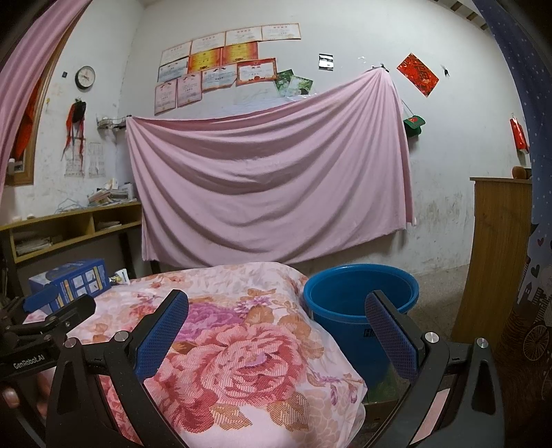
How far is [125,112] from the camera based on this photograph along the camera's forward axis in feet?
4.009

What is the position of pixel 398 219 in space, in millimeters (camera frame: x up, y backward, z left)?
(64, -1135, -764)

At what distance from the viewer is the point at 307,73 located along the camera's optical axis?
111.6 centimetres

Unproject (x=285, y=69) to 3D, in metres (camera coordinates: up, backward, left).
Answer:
(1.078, -1.121, -0.077)

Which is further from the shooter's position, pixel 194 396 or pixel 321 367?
pixel 321 367

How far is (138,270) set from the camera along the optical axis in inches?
56.57

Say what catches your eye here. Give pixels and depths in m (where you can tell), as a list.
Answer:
- patterned curtain [538, 275]
- wooden cabinet [497, 255]
- blue bucket [358, 303]: 0.545 m

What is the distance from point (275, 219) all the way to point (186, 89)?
1.138 m

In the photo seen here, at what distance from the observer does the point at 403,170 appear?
1095 mm

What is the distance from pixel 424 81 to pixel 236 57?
1.455 metres

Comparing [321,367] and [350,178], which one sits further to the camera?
[350,178]

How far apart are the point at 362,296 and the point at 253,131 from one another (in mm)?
1056

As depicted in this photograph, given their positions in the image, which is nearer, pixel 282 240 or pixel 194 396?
pixel 194 396

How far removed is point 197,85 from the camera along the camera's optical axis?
1.172 meters

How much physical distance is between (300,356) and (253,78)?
1.494 m

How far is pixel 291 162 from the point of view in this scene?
46.51 inches

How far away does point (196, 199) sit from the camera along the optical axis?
123.1 centimetres

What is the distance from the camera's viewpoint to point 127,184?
1215 mm
